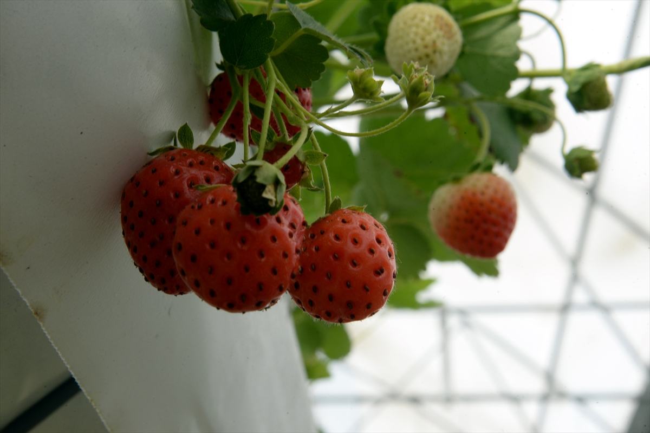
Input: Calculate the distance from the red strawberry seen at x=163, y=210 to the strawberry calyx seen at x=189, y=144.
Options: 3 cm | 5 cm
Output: 3 cm
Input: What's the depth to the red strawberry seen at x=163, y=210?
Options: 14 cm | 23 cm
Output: 23 cm
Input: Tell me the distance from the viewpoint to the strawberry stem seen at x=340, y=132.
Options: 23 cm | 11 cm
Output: 23 cm
